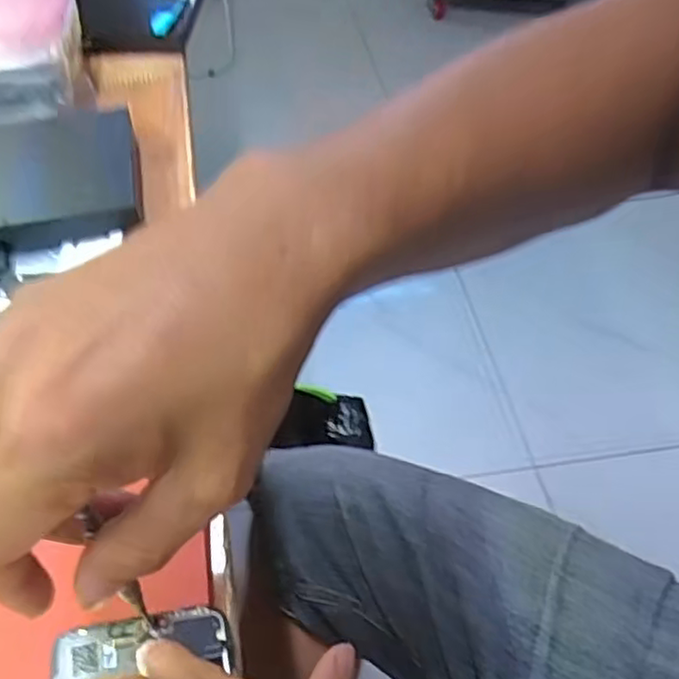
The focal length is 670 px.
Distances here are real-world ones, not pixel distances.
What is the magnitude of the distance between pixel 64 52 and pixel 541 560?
0.476 m

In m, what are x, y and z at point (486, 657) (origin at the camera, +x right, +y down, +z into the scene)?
(0.096, 0.208, 0.426)

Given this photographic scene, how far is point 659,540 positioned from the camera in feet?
3.487

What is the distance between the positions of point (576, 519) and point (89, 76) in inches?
36.80

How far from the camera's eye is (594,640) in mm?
418

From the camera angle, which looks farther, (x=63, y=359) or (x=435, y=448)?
(x=435, y=448)

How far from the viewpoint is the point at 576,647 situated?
1.370 feet

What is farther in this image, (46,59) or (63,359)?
(46,59)

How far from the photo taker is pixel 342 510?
0.512 metres

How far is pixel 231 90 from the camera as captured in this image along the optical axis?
1.782 m

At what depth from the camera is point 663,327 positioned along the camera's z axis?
1.175m

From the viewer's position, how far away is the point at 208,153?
181.1cm

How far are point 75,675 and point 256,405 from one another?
15.7 centimetres

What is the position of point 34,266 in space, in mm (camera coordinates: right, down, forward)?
(-187, -44, 404)

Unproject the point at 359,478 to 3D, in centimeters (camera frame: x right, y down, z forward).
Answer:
(1.6, 11.4, 53.8)

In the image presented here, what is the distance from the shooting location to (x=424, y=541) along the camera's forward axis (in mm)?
485

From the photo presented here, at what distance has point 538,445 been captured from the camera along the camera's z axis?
114.9 centimetres

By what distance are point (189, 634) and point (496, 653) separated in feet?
0.821

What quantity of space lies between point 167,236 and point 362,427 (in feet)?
2.481

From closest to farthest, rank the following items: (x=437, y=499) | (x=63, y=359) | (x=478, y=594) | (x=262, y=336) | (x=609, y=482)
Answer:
(x=63, y=359), (x=262, y=336), (x=478, y=594), (x=437, y=499), (x=609, y=482)

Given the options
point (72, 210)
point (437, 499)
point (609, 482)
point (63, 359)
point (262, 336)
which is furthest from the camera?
point (609, 482)

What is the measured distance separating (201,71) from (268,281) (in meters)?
1.701

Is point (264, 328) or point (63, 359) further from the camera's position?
point (264, 328)
